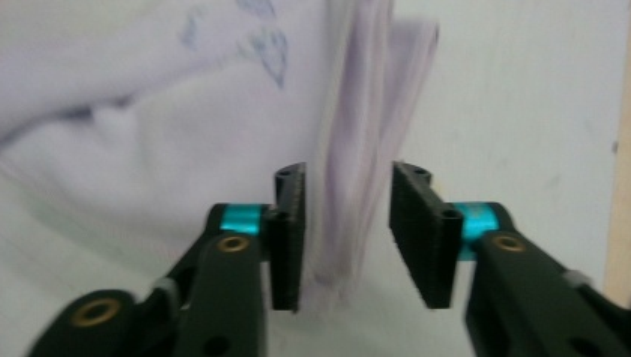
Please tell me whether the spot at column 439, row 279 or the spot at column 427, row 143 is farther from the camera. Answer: the spot at column 427, row 143
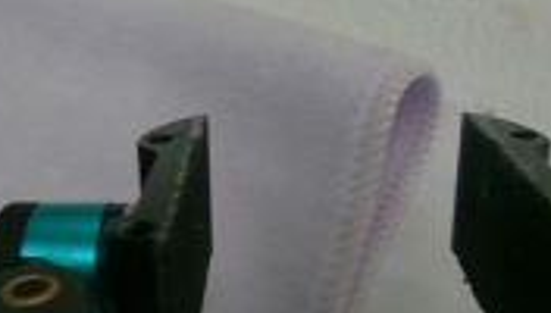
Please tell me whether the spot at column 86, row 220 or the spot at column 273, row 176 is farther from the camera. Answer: the spot at column 273, row 176
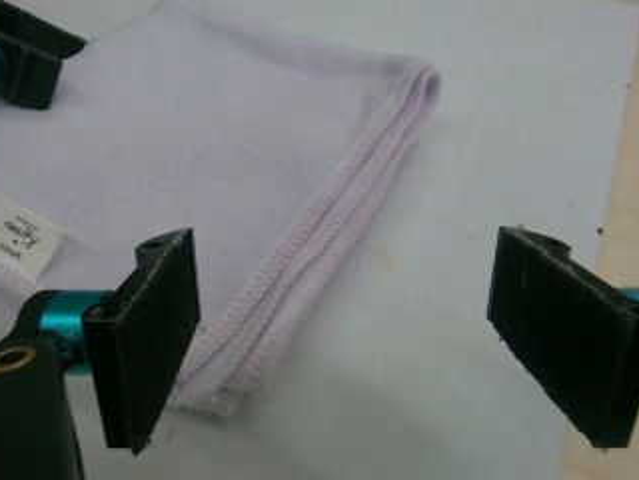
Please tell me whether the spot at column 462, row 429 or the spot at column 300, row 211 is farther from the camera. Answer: the spot at column 300, row 211
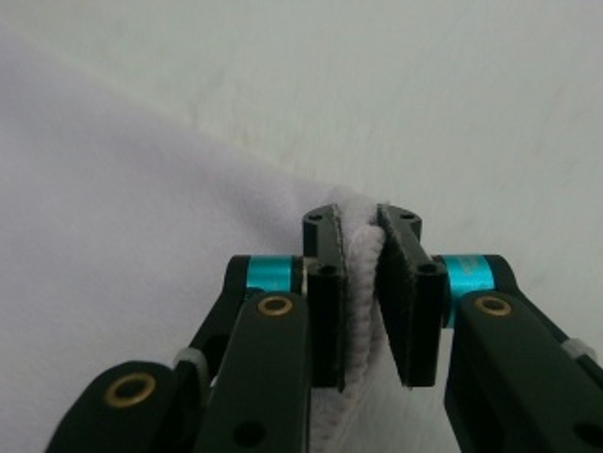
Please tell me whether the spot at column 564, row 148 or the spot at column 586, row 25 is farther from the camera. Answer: the spot at column 586, row 25
